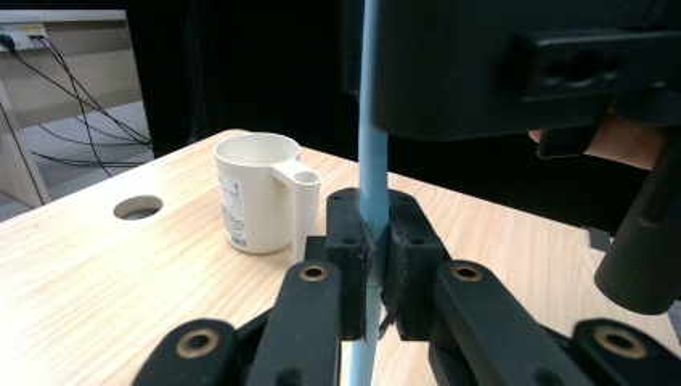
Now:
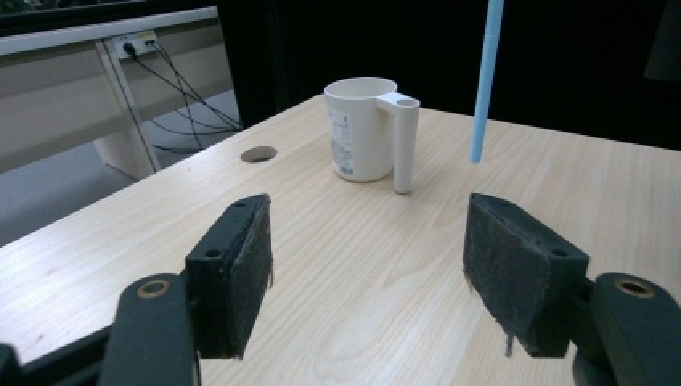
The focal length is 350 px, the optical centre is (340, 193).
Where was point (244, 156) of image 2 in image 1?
[118, 210]
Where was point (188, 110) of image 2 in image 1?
[85, 118]
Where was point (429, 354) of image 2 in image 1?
out of view
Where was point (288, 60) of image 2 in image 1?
[206, 77]
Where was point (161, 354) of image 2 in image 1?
on the gripper
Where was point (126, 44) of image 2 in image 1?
[2, 35]
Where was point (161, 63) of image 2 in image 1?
[51, 63]
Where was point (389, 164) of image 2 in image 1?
[287, 237]
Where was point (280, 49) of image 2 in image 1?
[198, 65]
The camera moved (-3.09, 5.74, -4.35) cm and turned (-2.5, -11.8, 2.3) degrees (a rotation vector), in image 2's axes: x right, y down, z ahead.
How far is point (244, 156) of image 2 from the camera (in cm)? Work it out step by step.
Match in image 1: (118, 210)
Lens distortion: small
Without the rotation = (118, 210) rotated by (2.5, 11.8, -2.3) degrees = (209, 200)
Shift in y = 200 - 156 = 44 px
Pixels from centre = 200 - 193 = 7 px
Depth = (focal length * move down - pixels from centre * move ahead) / shift = (350 * 5.74 - 7 * (-4.35)) / 44 = (2009 - (-30.45)) / 44 = 2039.45 / 44 = 46.4 cm
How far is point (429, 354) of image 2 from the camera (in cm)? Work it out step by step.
Match in image 1: out of view, so can't triangulate
Estimated depth ~ 22.1 cm
